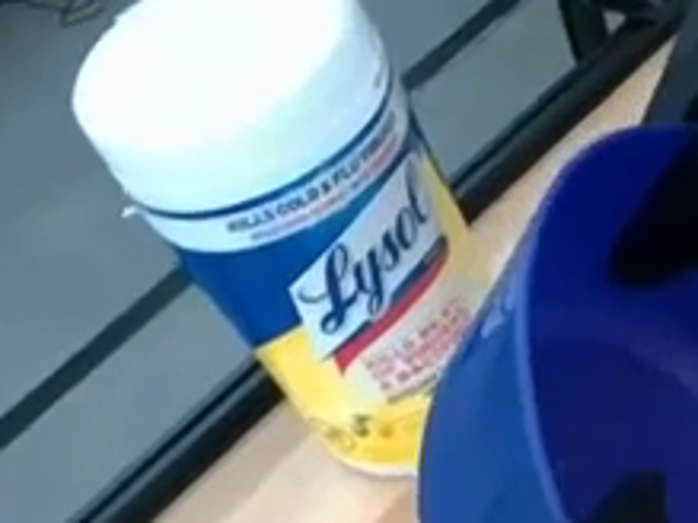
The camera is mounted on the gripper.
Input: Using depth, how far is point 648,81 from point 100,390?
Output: about 5.2ft
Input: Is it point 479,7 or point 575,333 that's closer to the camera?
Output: point 575,333
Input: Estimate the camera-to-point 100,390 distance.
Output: about 6.7ft
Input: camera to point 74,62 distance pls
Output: about 9.8ft
